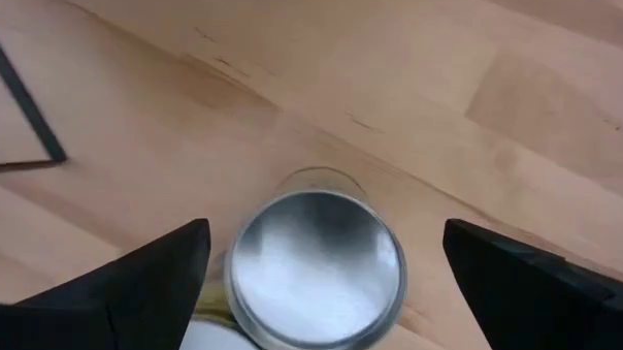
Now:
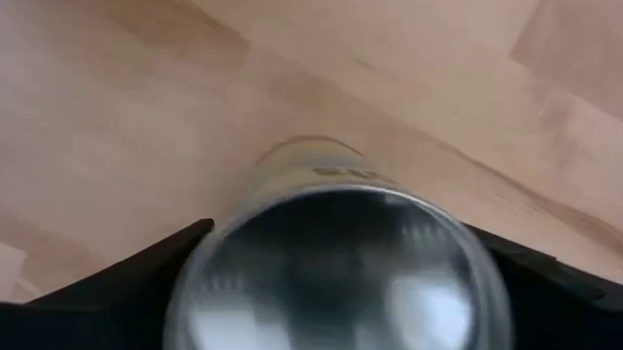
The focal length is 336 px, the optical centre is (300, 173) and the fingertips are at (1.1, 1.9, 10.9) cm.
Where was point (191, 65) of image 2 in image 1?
[236, 120]
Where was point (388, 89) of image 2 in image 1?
[375, 138]
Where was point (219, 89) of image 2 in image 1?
[255, 137]
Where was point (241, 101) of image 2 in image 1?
[271, 146]
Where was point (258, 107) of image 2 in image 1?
[282, 150]
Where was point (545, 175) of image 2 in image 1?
[496, 201]
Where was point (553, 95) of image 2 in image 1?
[499, 143]
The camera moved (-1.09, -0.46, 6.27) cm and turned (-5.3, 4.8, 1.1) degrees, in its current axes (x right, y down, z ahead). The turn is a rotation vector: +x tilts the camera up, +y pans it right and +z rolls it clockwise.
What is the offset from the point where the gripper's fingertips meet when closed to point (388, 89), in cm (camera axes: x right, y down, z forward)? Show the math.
In image 1: (375, 138)
Lens distortion: small
With the camera's turn undone = (375, 138) rotated by (5.3, -4.8, -1.1) degrees = (346, 106)
Shift in x = 346 - 388 = -42 px
Pixels from centre = 346 - 300 = 46 px
Depth = (focal length * move right - pixels from centre * move ahead) / shift = (336 * (-1.09) - 46 * 6.27) / (-42) = (-366.24 - 288.42) / (-42) = -654.66 / (-42) = 15.6 cm
Right of the camera = (x - centre x) * depth / focal length = (388 - 300) * 15.6 / 336 = 4.1 cm
Down from the camera = (y - centre y) * depth / focal length = (89 - 173) * 15.6 / 336 = -3.9 cm
From the fingertips = (right, down, depth) - fingertips = (4.1, -3.9, 15.6) - (1.1, 1.9, 10.9) = (3.0, -5.8, 4.7) cm
Between the fingers? no
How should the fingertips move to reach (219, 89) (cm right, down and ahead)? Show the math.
In image 1: (255, 137)
Lens distortion: small
With the camera's turn undone = (255, 137) rotated by (5.3, -4.8, -1.1) degrees = (224, 106)
Shift in y = 106 - 89 = 17 px
Pixels from centre = 106 - 173 = -67 px
Depth = (focal length * move down - pixels from centre * move ahead) / shift = (336 * (-0.46) - (-67) * 6.27) / 17 = (-154.56 - (-420.09)) / 17 = 265.53 / 17 = 15.6 cm
Right of the camera = (x - centre x) * depth / focal length = (219 - 300) * 15.6 / 336 = -3.8 cm
Down from the camera = (y - centre y) * depth / focal length = (89 - 173) * 15.6 / 336 = -3.9 cm
From the fingertips = (right, down, depth) - fingertips = (-3.8, -3.9, 15.6) - (1.1, 1.9, 10.9) = (-4.9, -5.8, 4.7) cm
Between the fingers? no
